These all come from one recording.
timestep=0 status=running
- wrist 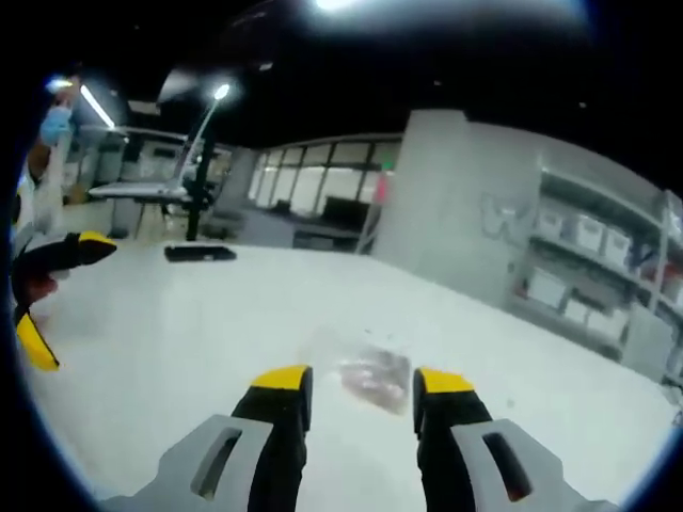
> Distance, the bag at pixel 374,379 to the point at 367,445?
About 0.3 ft
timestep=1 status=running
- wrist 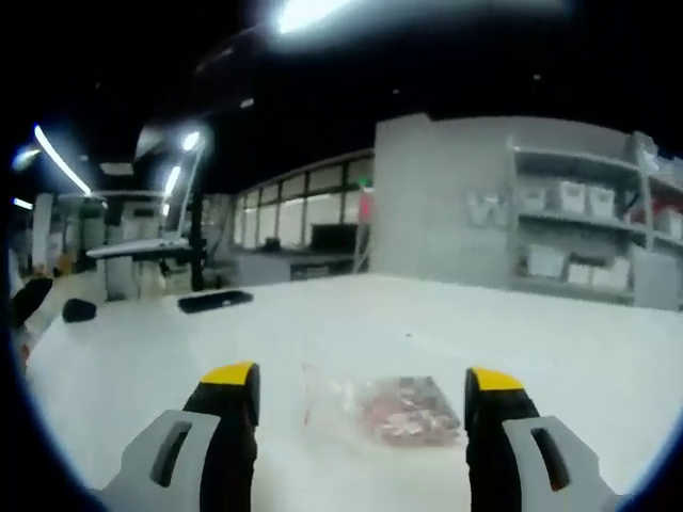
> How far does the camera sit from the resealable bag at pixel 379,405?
About 0.6 ft
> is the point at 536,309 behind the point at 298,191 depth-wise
No
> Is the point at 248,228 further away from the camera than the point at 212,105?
Yes
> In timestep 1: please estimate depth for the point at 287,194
About 14.7 ft
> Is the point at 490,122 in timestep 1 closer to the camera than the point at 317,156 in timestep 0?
Yes
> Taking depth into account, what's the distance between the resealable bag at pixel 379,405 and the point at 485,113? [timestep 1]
About 10.0 ft
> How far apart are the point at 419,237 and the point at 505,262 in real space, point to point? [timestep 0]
About 3.3 ft
